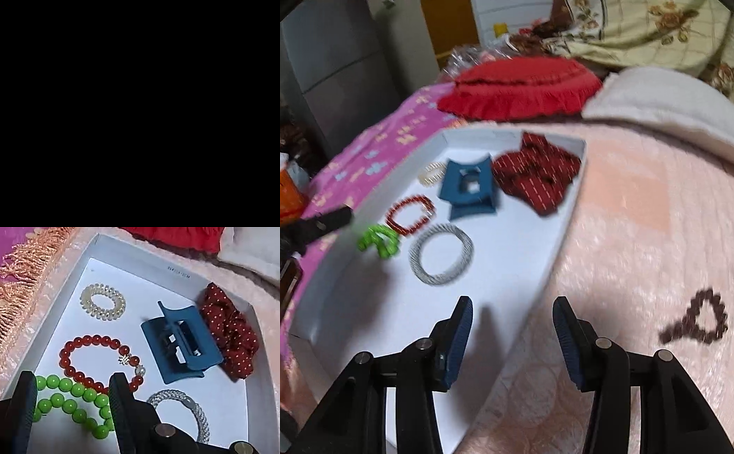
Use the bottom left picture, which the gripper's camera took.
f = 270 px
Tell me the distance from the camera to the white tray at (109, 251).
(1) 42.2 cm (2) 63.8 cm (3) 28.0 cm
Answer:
(3) 28.0 cm
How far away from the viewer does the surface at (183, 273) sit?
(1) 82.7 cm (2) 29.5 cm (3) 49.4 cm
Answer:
(2) 29.5 cm
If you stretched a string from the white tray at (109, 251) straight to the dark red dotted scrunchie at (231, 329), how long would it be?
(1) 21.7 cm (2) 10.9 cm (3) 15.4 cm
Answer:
(3) 15.4 cm
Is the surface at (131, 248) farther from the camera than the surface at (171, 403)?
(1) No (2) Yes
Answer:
(2) Yes
